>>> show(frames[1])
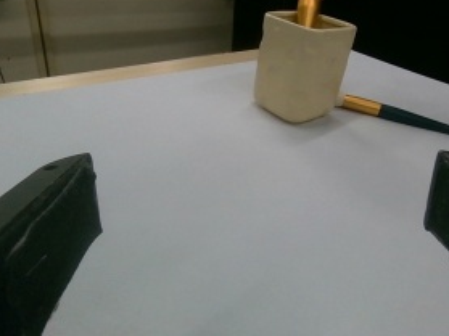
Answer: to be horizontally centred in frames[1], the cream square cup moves left.
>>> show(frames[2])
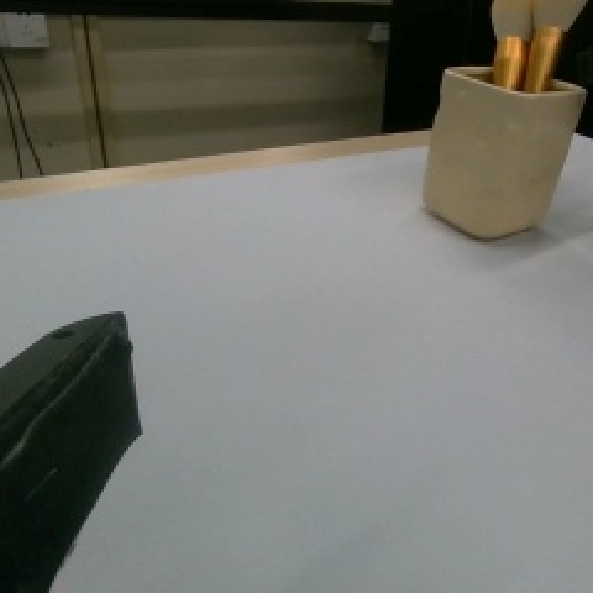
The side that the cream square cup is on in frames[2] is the right.
